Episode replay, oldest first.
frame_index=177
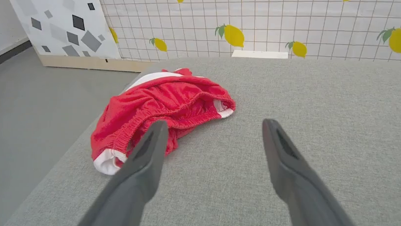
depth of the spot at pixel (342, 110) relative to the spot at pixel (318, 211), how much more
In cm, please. 24.7
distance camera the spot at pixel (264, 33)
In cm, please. 93.2
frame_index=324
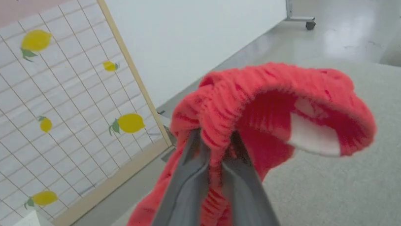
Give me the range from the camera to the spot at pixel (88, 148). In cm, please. 76.9
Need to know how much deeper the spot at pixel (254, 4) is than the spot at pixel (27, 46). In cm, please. 74.8
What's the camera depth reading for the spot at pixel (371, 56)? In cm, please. 117.7
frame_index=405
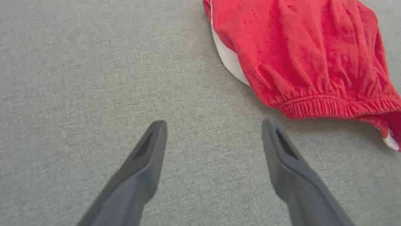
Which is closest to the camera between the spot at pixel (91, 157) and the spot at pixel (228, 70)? spot at pixel (91, 157)
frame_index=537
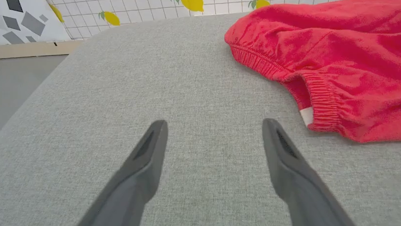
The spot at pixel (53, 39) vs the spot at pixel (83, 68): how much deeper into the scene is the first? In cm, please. 74.4
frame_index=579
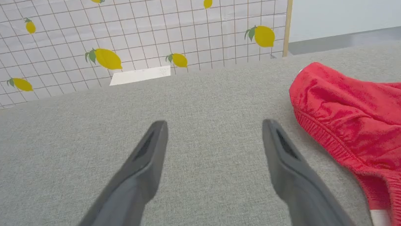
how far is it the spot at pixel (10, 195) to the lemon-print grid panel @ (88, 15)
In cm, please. 69.6
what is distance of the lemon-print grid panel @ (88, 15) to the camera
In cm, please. 79.4
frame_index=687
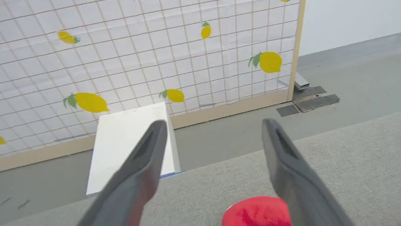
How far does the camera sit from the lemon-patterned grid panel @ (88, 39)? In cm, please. 63.4
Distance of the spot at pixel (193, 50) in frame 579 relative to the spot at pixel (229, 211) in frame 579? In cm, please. 77.8
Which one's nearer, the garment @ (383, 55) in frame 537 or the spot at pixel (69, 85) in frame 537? garment @ (383, 55) in frame 537
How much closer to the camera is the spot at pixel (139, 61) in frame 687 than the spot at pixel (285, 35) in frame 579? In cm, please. 22.3
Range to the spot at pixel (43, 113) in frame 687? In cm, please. 74.7
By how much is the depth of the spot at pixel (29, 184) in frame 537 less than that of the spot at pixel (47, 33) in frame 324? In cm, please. 38.1
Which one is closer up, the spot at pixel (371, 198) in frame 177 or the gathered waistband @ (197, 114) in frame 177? spot at pixel (371, 198) in frame 177
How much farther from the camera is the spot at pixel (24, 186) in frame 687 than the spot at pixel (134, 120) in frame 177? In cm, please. 54.0
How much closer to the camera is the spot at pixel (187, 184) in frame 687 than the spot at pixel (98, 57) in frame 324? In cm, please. 36.4
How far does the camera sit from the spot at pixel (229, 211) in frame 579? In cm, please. 21.3
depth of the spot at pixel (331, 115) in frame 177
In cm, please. 31.8
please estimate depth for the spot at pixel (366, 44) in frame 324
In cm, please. 126.8
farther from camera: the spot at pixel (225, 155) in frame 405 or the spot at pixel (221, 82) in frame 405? spot at pixel (221, 82) in frame 405
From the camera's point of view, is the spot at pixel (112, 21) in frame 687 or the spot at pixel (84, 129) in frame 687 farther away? spot at pixel (84, 129) in frame 687
